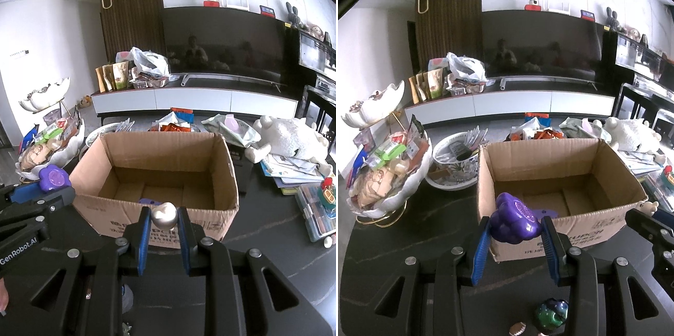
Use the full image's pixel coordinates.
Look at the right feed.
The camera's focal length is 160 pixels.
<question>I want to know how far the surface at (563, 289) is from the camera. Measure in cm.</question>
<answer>20.0 centimeters, roughly.</answer>
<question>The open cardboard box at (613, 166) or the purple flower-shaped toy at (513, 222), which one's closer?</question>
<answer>The purple flower-shaped toy, I think.</answer>
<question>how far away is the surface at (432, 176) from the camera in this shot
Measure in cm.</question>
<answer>I'd say 38.8 centimeters.</answer>
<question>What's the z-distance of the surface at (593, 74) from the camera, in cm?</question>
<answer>Maybe 127.3 centimeters.</answer>
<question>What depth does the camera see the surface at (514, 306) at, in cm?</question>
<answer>Close to 18.8 centimeters.</answer>
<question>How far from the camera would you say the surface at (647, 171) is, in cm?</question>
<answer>Estimated at 36.3 centimeters.</answer>
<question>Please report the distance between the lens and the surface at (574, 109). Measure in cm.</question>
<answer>126.6 centimeters, roughly.</answer>
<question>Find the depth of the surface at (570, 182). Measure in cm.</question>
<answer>It's 33.4 centimeters away.</answer>
